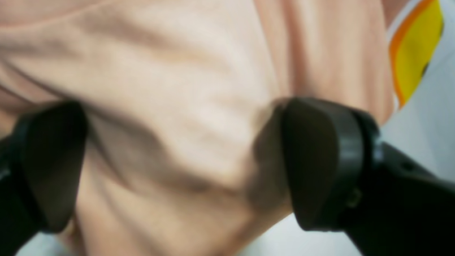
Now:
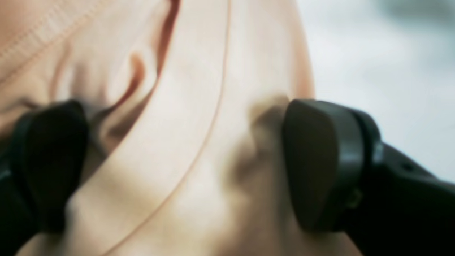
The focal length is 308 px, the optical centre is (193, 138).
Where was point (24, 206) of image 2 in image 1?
on the gripper
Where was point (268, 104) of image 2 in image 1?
moved
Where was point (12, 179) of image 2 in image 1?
on the gripper
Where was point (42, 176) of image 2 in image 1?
on the gripper
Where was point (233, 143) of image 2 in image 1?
moved
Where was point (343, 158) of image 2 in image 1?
on the gripper
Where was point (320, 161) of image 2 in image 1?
on the gripper
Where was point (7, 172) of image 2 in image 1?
on the gripper
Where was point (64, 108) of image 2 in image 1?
on the gripper
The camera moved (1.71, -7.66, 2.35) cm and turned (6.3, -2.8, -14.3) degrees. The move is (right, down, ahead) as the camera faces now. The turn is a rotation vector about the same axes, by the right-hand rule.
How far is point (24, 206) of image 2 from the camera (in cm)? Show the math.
In image 1: it moves with the camera, so can't triangulate
Estimated depth ≈ 7.4 cm
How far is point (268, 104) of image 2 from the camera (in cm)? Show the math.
In image 1: it moved, so can't triangulate
Estimated depth ≈ 10.1 cm
